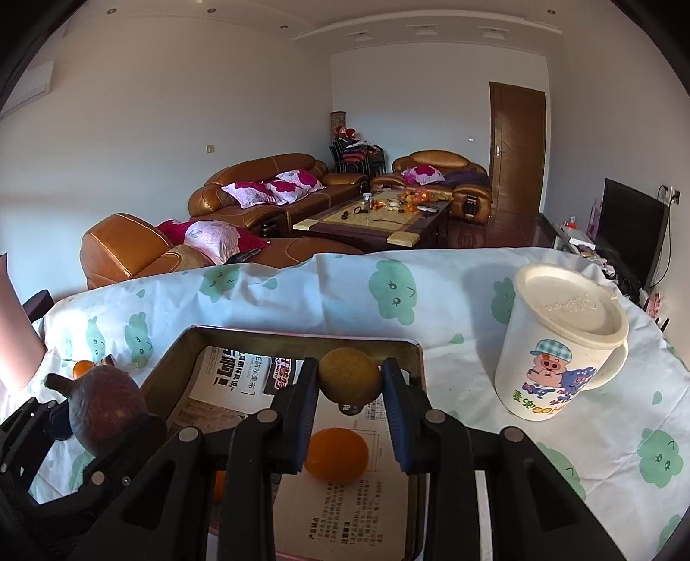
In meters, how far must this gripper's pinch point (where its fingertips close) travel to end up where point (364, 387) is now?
0.023

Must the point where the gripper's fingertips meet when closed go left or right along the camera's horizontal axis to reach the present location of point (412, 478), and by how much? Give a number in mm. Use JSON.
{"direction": "right", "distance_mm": 39}

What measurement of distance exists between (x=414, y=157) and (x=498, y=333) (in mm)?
3854

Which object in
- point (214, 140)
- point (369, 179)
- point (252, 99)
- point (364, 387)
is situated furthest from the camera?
point (369, 179)

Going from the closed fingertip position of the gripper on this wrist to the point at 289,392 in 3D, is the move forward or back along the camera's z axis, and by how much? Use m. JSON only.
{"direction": "back", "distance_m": 0.035}

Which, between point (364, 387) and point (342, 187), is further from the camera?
point (342, 187)

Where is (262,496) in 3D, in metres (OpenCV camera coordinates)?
(-0.020, 0.048, 0.048)

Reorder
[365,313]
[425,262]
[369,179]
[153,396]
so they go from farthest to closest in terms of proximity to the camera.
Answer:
[369,179], [425,262], [365,313], [153,396]

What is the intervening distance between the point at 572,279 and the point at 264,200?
2.361 m

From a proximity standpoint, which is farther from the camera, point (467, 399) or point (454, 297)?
point (454, 297)

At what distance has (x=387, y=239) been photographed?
135.0cm

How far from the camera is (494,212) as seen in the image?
3445 mm

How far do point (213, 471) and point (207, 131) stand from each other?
3037 mm

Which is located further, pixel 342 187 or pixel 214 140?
pixel 342 187

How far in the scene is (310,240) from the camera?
59.27 inches

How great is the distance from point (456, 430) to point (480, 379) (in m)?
0.153

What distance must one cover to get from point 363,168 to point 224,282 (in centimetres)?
385.5

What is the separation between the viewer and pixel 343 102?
11.886 feet

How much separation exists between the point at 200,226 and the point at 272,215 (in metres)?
0.906

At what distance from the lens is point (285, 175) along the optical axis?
269.1 centimetres

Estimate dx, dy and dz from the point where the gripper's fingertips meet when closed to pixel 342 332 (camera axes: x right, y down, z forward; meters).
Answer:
(-0.005, -0.007, 0.098)

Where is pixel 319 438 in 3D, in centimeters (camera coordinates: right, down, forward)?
(-1.7, 8.2, 13.9)

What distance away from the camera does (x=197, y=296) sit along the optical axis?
0.235 m

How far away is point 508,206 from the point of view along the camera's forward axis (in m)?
3.419

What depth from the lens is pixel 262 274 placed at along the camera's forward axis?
258 mm

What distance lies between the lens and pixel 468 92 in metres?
2.757

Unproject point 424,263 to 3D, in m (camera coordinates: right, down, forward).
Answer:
(0.075, -0.033, 0.251)
